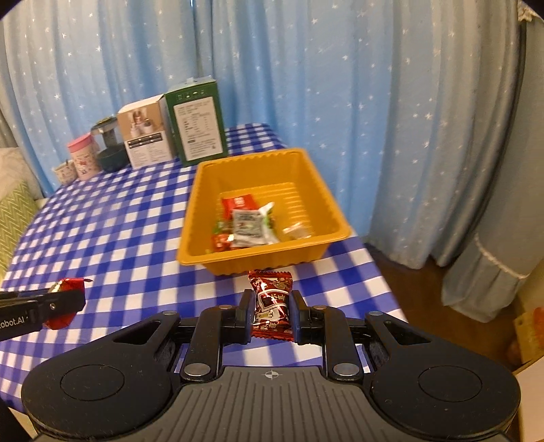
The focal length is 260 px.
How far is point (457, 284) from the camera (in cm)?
98.5
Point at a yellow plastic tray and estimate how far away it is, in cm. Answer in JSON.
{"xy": [284, 177], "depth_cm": 50.3}
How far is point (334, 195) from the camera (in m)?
1.06
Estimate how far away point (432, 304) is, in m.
1.06
